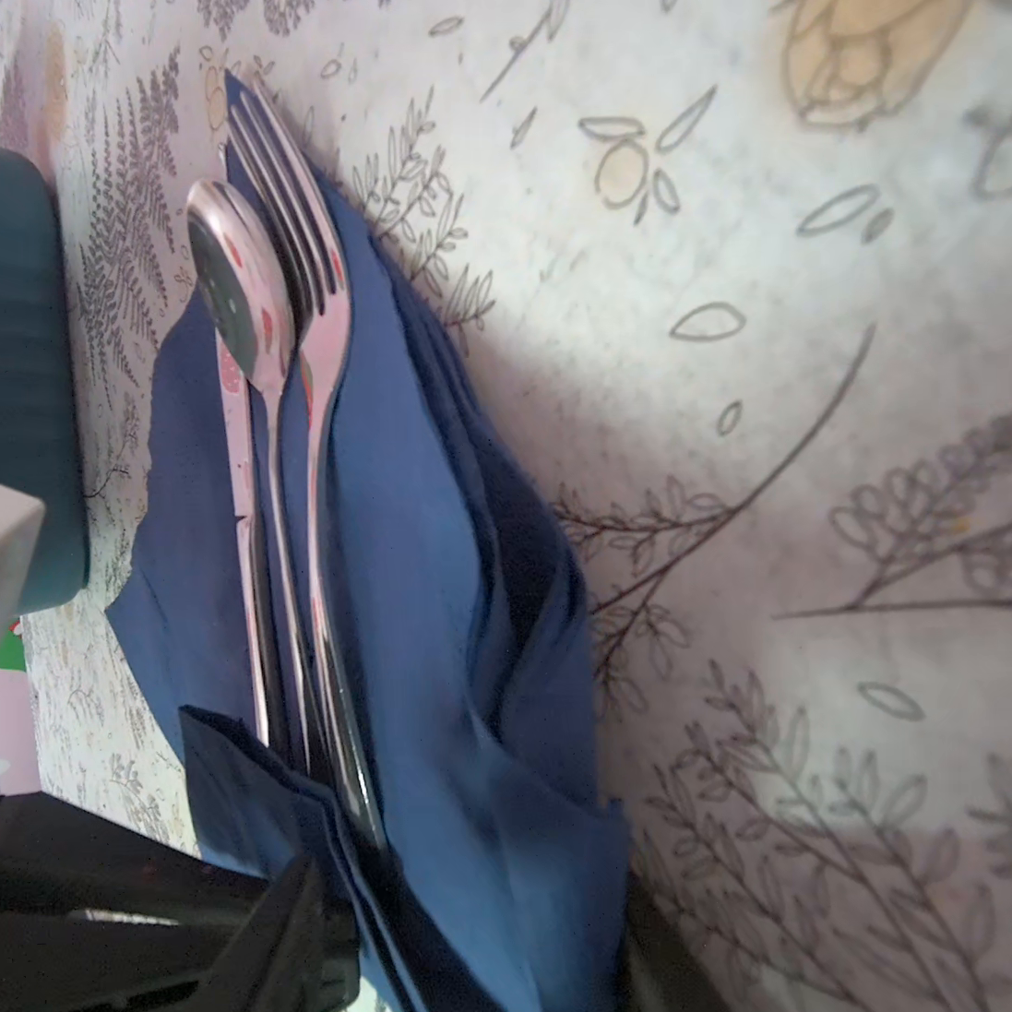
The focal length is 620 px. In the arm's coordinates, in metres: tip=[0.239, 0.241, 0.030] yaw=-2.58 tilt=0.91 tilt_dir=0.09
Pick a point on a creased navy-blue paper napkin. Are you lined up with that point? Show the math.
Creased navy-blue paper napkin: at (487, 916)
Going straight down, the gripper lands at: (535, 842)
Offset right in the picture ≈ -0.006 m
Offset up in the picture ≈ -0.014 m
Picture right, in the arm's axes = (cos(yaw), sin(yaw)) = (cos(-2.58), sin(-2.58)) = (-0.846, -0.533)
Picture up, in the arm's axes = (-sin(yaw), cos(yaw)) = (0.533, -0.846)
Move = offset right × picture right + offset up × picture up = -0.006 × (-0.846, -0.533) + (-0.014) × (0.533, -0.846) = (-0.002, 0.015) m
Goal = tip + move = (0.239, 0.241) + (-0.002, 0.015) = (0.237, 0.256) m
Distance to move = √((-0.002)² + 0.015²) = 0.015 m
Lined up (within 0.02 m)? 0.015 < 0.02, so yes
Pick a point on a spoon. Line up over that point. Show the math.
Spoon: at (241, 282)
Going straight down, the gripper lands at: (535, 842)
Offset right in the picture ≈ -0.072 m
Offset up in the picture ≈ 0.098 m
Picture right, in the arm's axes = (cos(yaw), sin(yaw)) = (cos(-2.58), sin(-2.58)) = (-0.846, -0.533)
Picture up, in the arm's axes = (-sin(yaw), cos(yaw)) = (0.533, -0.846)
Move = offset right × picture right + offset up × picture up = -0.072 × (-0.846, -0.533) + 0.098 × (0.533, -0.846) = (0.113, -0.045) m
Goal = tip + move = (0.239, 0.241) + (0.113, -0.045) = (0.352, 0.196) m
Distance to move = √(0.113² + (-0.045)²) = 0.122 m
Already lined up (within 0.02 m)? 0.122 ≥ 0.02, so no
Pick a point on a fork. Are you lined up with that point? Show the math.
Fork: at (303, 228)
Going straight down, the gripper lands at: (535, 842)
Offset right in the picture ≈ -0.055 m
Offset up in the picture ≈ 0.106 m
Picture right, in the arm's axes = (cos(yaw), sin(yaw)) = (cos(-2.58), sin(-2.58)) = (-0.846, -0.533)
Picture up, in the arm's axes = (-sin(yaw), cos(yaw)) = (0.533, -0.846)
Move = offset right × picture right + offset up × picture up = -0.055 × (-0.846, -0.533) + 0.106 × (0.533, -0.846) = (0.103, -0.060) m
Goal = tip + move = (0.239, 0.241) + (0.103, -0.060) = (0.342, 0.181) m
Distance to move = √(0.103² + (-0.060)²) = 0.119 m
Lined up (within 0.02 m)? 0.119 ≥ 0.02, so no
